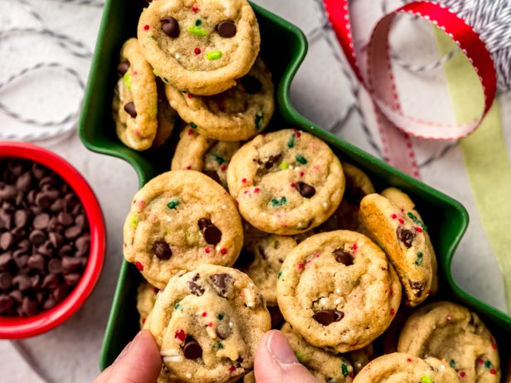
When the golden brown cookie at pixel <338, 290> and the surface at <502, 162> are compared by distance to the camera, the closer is the golden brown cookie at pixel <338, 290>.
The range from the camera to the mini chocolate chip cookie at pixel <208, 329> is 16 inches.
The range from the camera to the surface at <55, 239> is 19 inches.
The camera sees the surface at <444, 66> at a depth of 20 inches.
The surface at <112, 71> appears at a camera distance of 18 inches.
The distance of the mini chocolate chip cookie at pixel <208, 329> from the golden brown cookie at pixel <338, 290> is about 2 inches.
